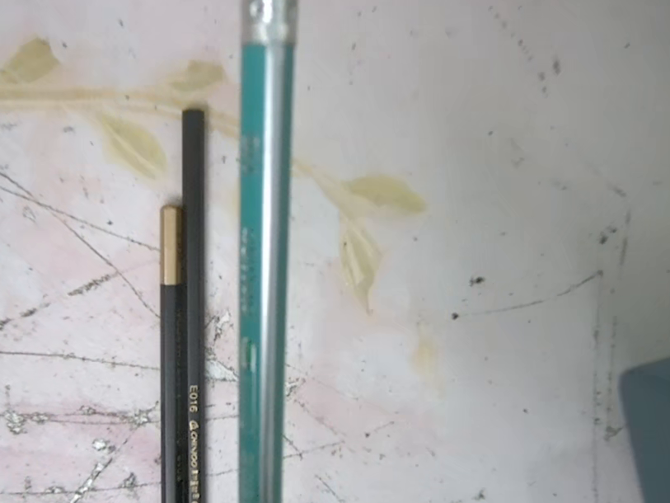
Relative to the camera, the teal pencil at 264,266 sits at a depth of 7.7 centimeters.
In camera coordinates, the spot at pixel 89,128 has a depth of 18.1 centimeters.
The camera is separated from the spot at pixel 472,108 by 20.4 centimeters.
